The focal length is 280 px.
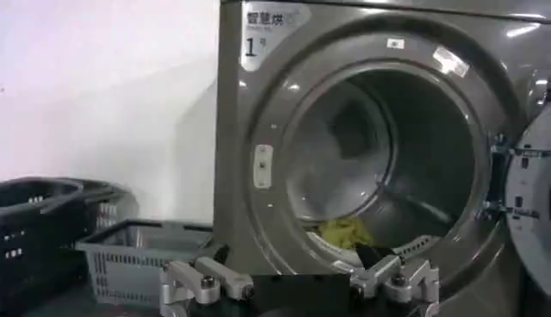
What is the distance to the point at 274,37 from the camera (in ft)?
0.668

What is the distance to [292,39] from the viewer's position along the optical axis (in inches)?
8.02

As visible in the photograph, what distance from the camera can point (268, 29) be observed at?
203 mm

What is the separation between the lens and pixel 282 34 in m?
0.204

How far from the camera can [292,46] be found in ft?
0.670

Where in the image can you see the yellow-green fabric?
(344, 231)
